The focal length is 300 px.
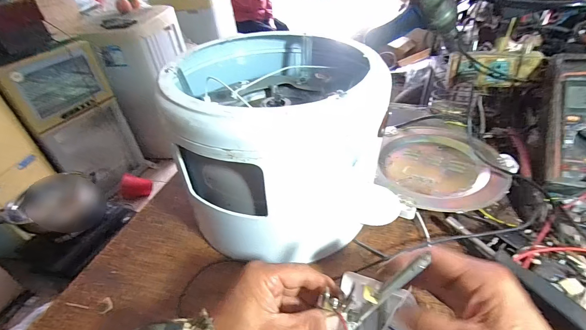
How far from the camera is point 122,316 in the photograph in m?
0.320

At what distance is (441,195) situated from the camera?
1.404ft

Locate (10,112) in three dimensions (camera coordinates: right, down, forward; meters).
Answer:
(-1.083, -0.202, 1.137)

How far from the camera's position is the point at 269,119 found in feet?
0.810

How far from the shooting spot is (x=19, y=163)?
1157mm

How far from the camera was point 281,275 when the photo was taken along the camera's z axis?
26.3cm

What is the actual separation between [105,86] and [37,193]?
680 mm

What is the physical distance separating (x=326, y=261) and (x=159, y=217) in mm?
245

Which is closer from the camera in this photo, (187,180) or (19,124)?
(187,180)

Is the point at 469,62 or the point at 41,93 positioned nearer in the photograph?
the point at 469,62

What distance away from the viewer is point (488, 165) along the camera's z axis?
0.463 metres

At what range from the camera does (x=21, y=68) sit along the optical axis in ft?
3.707

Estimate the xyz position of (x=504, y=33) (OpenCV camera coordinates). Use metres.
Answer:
(0.368, -0.227, 0.514)

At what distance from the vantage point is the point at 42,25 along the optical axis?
1211 mm

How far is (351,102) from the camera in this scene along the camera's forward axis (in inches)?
10.84

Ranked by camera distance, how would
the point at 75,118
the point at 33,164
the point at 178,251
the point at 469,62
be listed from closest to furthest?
the point at 178,251
the point at 469,62
the point at 33,164
the point at 75,118

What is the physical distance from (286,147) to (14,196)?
1.400m

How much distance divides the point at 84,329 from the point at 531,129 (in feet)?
2.274

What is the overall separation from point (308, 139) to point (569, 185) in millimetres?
384

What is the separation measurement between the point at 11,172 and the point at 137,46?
0.805m

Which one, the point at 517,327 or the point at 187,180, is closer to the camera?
the point at 517,327

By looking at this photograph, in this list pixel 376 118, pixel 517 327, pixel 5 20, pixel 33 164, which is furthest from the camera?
pixel 33 164

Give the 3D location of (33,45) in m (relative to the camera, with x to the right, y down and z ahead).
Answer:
(-1.036, -0.475, 1.183)
